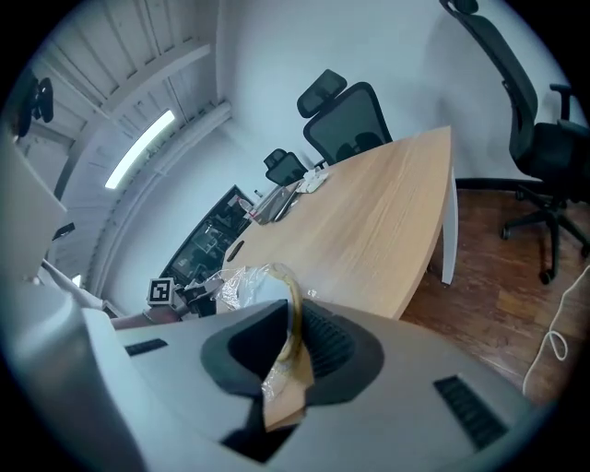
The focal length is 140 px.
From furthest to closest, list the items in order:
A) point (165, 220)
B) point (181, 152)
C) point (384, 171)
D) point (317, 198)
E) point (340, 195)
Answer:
point (165, 220), point (181, 152), point (317, 198), point (340, 195), point (384, 171)

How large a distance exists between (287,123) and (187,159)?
91.16 inches

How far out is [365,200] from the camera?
264mm

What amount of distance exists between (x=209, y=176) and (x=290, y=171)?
6.432ft

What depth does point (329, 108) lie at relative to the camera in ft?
2.23

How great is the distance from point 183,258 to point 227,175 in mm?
2160

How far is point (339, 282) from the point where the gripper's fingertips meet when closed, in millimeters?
102

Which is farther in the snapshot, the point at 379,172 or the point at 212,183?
the point at 212,183

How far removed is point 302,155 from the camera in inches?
76.45

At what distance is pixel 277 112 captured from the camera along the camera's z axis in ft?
4.89

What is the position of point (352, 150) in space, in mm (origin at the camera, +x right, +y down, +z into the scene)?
(369, -528, 768)

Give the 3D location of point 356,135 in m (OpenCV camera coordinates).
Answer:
(0.374, -0.592, 0.699)

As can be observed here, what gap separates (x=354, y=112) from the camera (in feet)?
2.02

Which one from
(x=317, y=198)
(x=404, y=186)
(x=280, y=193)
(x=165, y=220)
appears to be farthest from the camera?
(x=165, y=220)

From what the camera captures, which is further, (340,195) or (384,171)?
(340,195)

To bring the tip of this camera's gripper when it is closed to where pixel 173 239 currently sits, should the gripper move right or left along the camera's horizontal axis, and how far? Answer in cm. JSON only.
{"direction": "left", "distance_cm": 265.5}

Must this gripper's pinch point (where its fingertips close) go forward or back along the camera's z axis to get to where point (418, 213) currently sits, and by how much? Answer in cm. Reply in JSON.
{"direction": "forward", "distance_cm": 4.7}

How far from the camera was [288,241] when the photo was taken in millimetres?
393

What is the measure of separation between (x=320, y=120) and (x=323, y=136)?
0.11 meters

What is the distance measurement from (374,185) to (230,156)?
3.28 metres

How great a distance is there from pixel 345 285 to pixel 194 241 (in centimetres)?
350.5

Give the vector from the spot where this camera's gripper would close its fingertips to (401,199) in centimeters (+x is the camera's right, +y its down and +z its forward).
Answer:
(18.3, -10.9, 8.6)

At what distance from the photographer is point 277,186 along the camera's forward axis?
220.5 centimetres

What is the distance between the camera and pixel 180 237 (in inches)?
101.17

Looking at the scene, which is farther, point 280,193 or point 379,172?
point 280,193

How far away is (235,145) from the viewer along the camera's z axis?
2656 millimetres

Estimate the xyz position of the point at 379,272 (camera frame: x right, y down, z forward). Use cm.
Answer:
(10.2, 4.6, 14.8)
